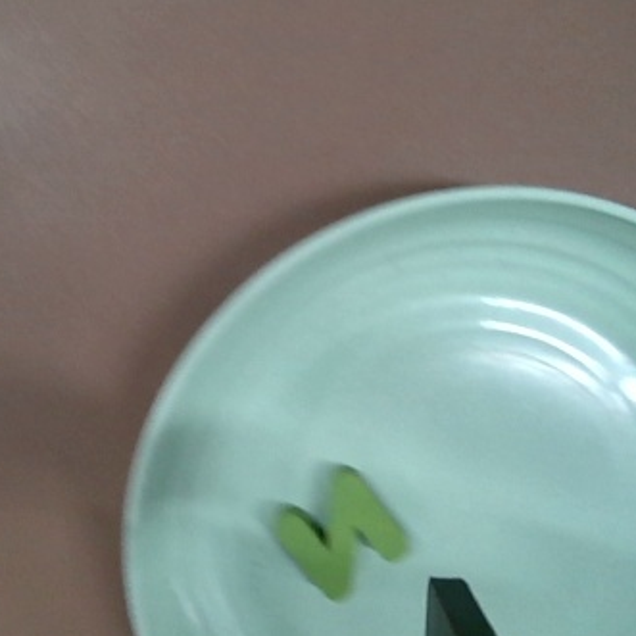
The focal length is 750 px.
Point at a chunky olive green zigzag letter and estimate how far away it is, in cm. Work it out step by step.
Pixel: (344, 531)
Opposite edges: (297, 565), (382, 502)
Apparent size = √((382 - 297)² + (565 - 502)²) = 106 px
Physical size ≈ 3.1 cm
Distance = focal length · physical size / apparent size = 750 · 3.1 / 106 = 21.9 cm
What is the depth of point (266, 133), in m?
0.21
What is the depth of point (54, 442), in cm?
22.5
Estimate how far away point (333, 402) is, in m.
0.22
